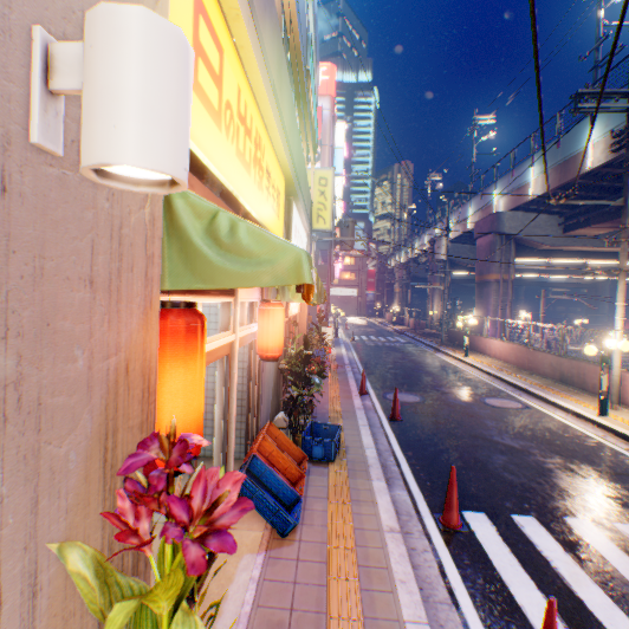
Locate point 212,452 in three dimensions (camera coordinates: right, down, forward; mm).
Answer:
(-1873, 2500, 6878)

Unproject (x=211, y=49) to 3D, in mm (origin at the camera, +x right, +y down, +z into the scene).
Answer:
(-796, -2035, 2824)

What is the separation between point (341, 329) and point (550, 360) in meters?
25.3

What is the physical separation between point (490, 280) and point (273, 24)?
25.1 metres

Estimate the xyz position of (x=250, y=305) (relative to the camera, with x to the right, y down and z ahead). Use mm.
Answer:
(-1139, -161, 6587)

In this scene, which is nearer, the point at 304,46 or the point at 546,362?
the point at 304,46

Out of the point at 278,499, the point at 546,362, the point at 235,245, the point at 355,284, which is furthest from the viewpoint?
the point at 355,284

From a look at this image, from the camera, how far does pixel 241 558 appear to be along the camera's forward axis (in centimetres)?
429

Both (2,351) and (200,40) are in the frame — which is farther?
(200,40)

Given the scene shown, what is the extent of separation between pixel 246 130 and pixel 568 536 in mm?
6801

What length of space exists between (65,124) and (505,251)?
28.7 m

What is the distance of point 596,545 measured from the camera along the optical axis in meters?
5.31

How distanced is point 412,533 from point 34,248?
5696 mm

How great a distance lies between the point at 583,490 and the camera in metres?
6.90

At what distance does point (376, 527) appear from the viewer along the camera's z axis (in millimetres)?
5034

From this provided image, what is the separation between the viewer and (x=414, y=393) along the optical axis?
13455 millimetres

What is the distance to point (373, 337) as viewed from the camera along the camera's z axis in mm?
32962

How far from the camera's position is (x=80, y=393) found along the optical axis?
1313 millimetres

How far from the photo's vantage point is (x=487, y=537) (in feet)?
17.5

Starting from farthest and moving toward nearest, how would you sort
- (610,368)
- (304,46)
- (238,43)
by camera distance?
1. (610,368)
2. (304,46)
3. (238,43)

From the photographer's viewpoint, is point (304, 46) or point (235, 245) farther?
point (304, 46)

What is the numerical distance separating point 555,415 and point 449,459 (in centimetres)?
564

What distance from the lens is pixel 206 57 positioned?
2730 millimetres
